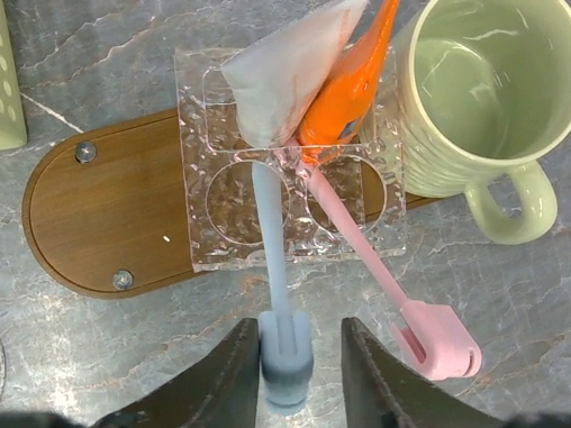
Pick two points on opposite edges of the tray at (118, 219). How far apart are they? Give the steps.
True span: about 9.9 cm
Edge pixels: (89, 132), (135, 295)
Span in pixels = sqrt((135 - 89)^2 + (295 - 132)^2) = 169 px
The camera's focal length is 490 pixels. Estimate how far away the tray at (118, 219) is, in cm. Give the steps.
Distance from the camera = focal length * true span / span in pixels = 490 * 9.9 / 169 = 28.7 cm
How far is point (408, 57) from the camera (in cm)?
21.5
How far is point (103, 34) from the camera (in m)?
0.31
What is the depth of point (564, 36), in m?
0.23
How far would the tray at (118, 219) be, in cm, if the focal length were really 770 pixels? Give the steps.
Distance from the camera = focal length * true span / span in pixels = 770 * 9.9 / 169 = 45.1 cm
